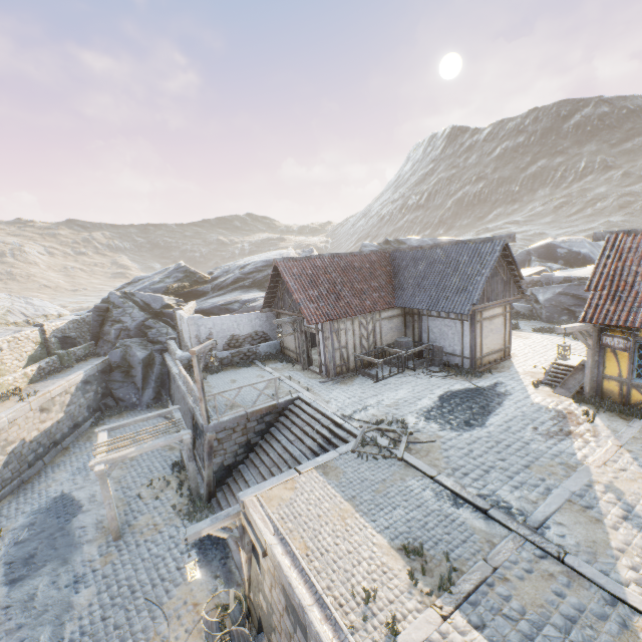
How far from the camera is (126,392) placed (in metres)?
22.6

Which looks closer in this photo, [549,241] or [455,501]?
[455,501]

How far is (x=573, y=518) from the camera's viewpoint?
6.79 metres

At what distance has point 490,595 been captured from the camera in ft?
17.9

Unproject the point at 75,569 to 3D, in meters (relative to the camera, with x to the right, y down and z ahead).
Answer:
(-7.95, 8.05, 10.41)

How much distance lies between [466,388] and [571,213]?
227 ft

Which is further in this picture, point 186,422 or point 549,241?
point 549,241

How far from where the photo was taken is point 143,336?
24562mm

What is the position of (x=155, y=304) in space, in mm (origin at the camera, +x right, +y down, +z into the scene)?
(-13510, -1355, 26281)

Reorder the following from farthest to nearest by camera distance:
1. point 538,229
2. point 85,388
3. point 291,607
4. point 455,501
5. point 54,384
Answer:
point 538,229
point 85,388
point 54,384
point 455,501
point 291,607

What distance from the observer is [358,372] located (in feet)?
51.9

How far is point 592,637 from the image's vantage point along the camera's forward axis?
15.6 ft

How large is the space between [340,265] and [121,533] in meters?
14.9

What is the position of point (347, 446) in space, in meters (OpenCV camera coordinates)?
(0.83, 3.95, 10.08)

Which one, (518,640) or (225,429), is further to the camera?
(225,429)

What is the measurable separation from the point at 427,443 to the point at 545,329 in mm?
15275

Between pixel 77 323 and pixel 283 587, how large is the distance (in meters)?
27.2

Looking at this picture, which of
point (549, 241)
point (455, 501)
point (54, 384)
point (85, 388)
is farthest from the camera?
point (549, 241)

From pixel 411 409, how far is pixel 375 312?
19.9ft

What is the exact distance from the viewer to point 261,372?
57.9 ft

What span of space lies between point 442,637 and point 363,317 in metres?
12.5

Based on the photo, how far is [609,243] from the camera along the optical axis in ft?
38.1

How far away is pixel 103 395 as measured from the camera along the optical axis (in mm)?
22484
